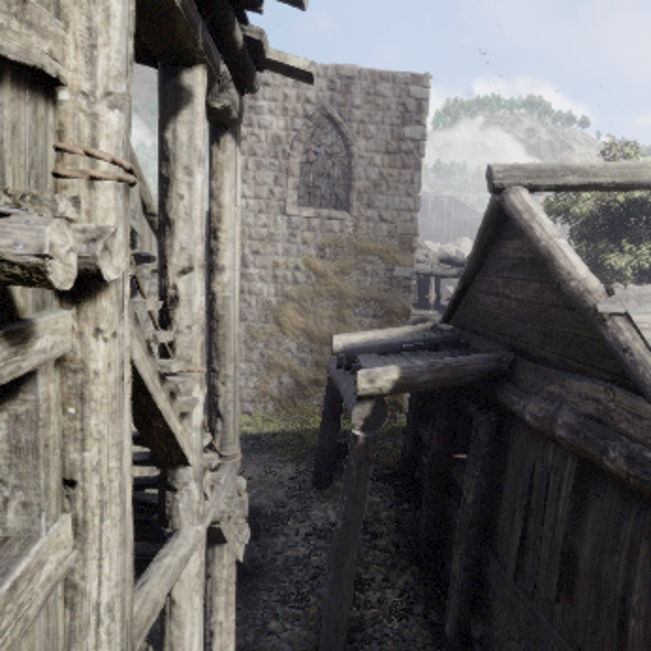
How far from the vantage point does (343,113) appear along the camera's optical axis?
719 inches

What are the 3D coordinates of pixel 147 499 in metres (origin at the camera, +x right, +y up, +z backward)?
(-2.14, -2.17, -7.90)

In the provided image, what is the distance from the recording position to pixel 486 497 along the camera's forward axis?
8.96 metres

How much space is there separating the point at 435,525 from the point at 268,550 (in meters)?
3.37

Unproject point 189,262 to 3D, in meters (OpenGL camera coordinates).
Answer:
(-1.30, 0.62, -6.26)

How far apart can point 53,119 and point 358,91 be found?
1572 centimetres

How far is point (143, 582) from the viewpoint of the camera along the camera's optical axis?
17.4ft

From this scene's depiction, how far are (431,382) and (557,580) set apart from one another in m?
3.35

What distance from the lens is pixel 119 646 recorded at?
166 inches

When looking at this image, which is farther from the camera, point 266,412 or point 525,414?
point 266,412

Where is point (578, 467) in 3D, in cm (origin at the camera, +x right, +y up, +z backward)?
(283, -158, -634)

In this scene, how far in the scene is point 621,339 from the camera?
582 centimetres

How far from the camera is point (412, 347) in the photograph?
10.8 metres

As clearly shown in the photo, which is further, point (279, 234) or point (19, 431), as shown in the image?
point (279, 234)

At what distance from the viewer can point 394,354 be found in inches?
434

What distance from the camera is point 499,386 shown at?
8.99 meters

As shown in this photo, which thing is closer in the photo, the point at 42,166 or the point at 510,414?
the point at 42,166

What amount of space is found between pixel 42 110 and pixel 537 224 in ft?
19.6

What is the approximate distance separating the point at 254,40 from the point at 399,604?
9.09 meters

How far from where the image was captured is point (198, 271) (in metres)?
6.32

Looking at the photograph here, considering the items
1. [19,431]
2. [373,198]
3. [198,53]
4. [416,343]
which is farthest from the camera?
[373,198]

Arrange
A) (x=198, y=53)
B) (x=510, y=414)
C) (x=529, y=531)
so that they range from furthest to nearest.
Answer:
(x=510, y=414)
(x=529, y=531)
(x=198, y=53)

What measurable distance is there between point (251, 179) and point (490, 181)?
11.2m
